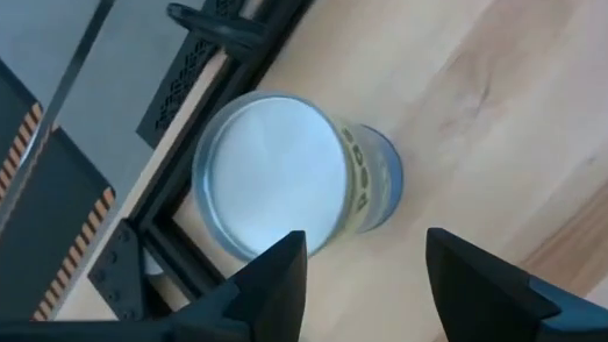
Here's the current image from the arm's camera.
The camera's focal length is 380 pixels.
[INFO] the spot at (500, 272)-the spot at (284, 218) closer to camera: the spot at (500, 272)
[INFO] farther target (the spot at (556, 148), the spot at (152, 227)): the spot at (152, 227)
[INFO] the spot at (216, 84) to the spot at (152, 227) dist: 0.115 m
